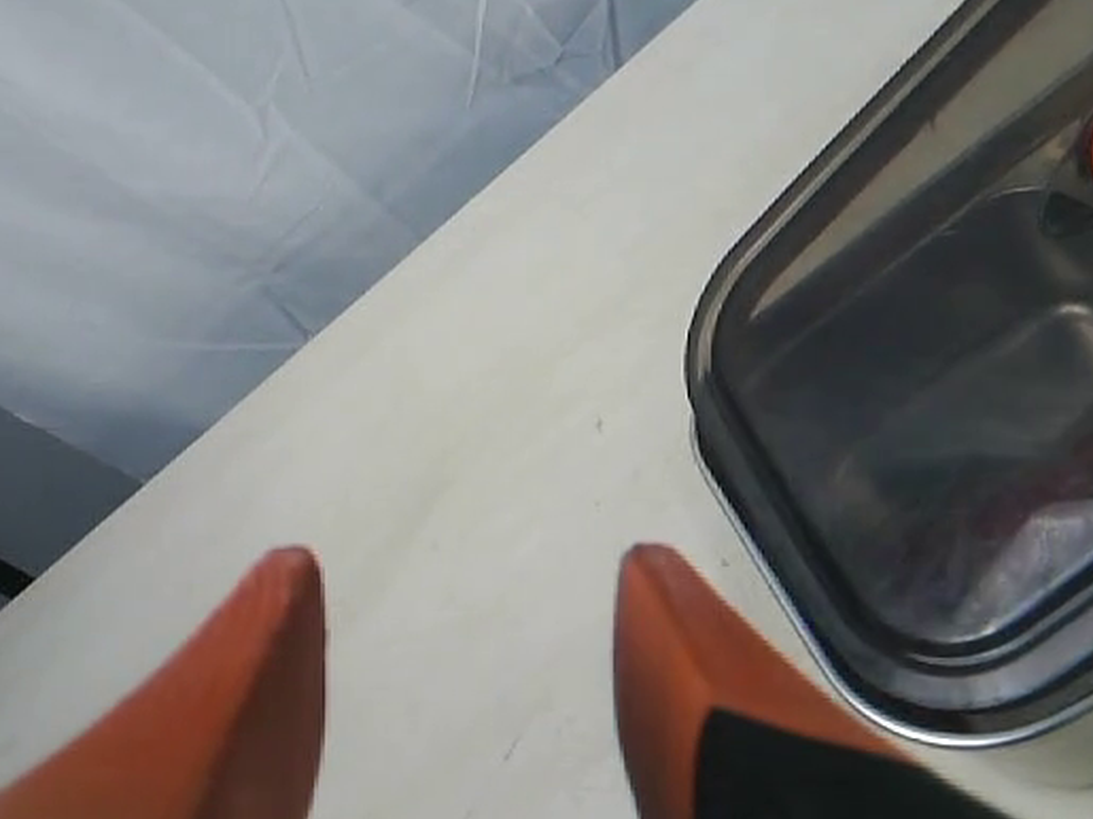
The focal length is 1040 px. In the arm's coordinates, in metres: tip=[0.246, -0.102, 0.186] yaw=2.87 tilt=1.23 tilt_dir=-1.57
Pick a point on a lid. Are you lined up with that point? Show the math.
Lid: pixel (913, 344)
Where the gripper would land if lowered vertically: below the picture
Gap right in the picture ~ 0.038 m
Gap up in the picture ~ 0.174 m
Picture right, in the arm's axes = (cos(yaw), sin(yaw)) = (cos(2.87), sin(2.87)) = (-0.963, 0.268)
Picture up, in the arm's axes = (-sin(yaw), cos(yaw)) = (-0.268, -0.963)
Move = gap right * picture right + gap up * picture up = 0.038 * (-0.963, 0.268) + 0.174 * (-0.268, -0.963) = (-0.083, -0.157) m
Goal = tip + move = (0.246, -0.102) + (-0.083, -0.157) = (0.163, -0.259) m
Length of the move = sqrt((-0.083)**2 + (-0.157)**2) = 0.178 m
Lined up (within 0.02 m)? 0.178 >= 0.02, so no
